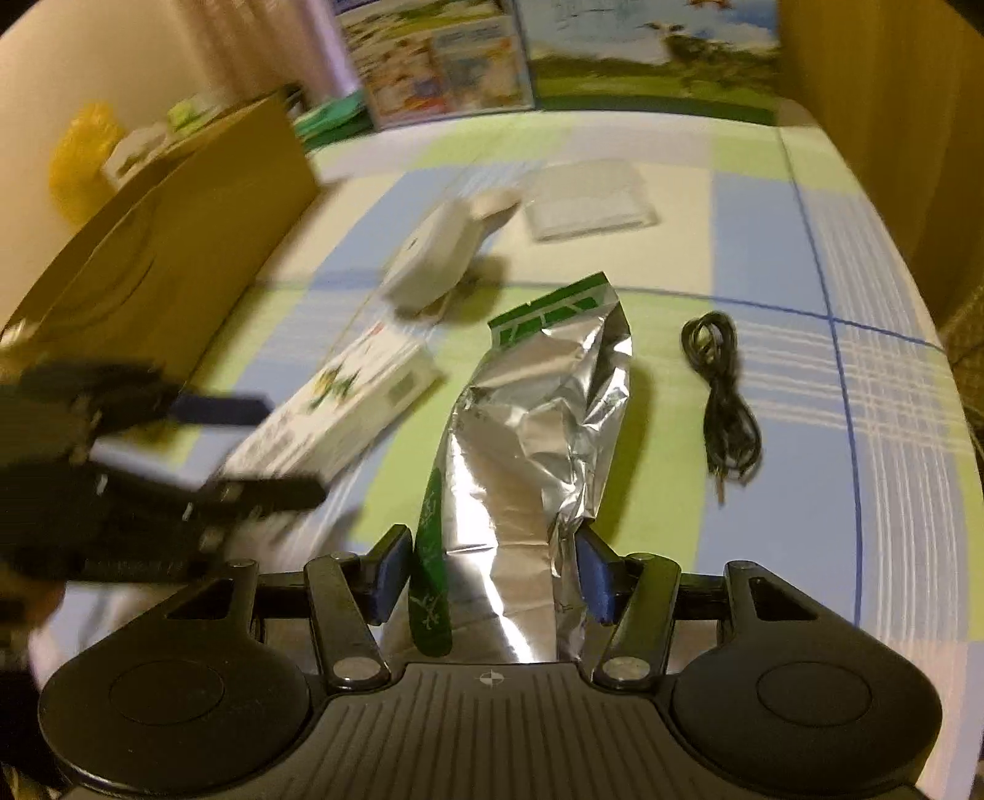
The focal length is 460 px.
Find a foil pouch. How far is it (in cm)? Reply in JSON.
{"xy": [527, 442], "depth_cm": 12.8}
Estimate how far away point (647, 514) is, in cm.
17.5
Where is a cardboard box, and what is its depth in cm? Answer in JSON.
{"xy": [145, 284], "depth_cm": 24.4}
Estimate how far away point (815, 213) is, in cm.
25.8
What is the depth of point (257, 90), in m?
1.316
